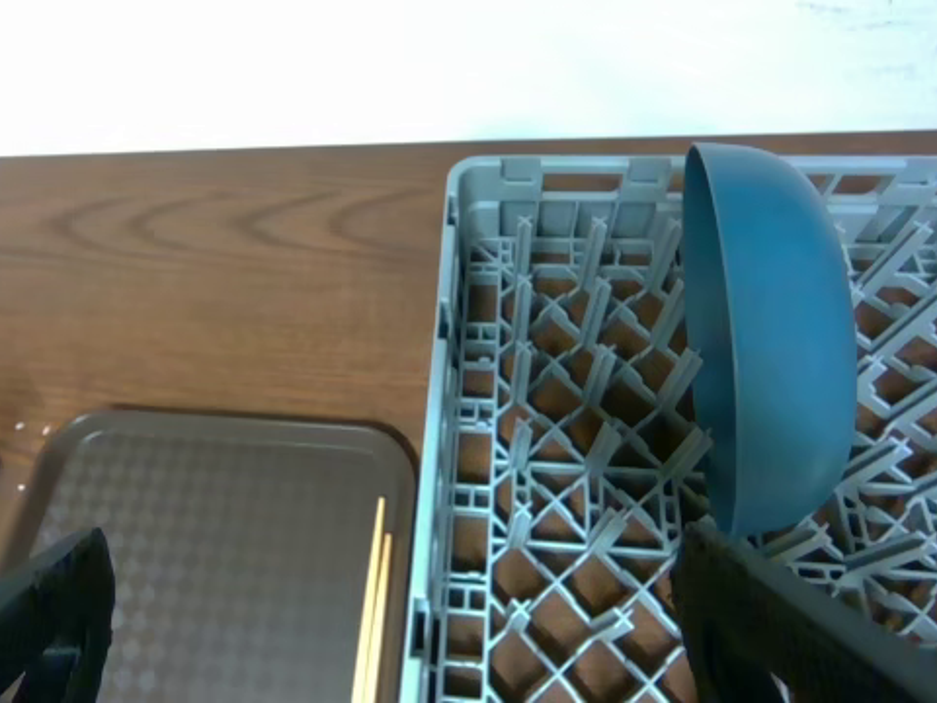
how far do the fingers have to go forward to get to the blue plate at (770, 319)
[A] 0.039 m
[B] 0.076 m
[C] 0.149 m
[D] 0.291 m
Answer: [C]
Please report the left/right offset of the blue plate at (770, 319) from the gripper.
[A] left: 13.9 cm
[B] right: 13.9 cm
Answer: [B]
